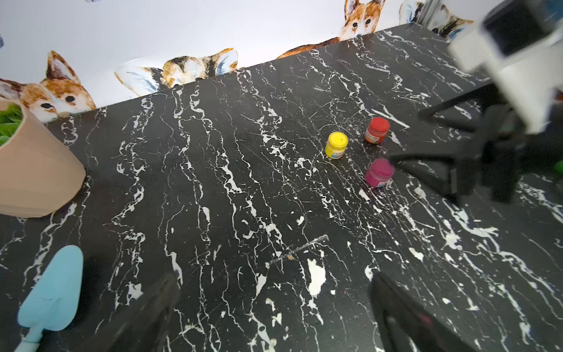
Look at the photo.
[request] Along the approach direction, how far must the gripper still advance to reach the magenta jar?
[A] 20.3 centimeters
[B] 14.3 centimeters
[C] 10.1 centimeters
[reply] A
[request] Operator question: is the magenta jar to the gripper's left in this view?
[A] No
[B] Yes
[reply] A
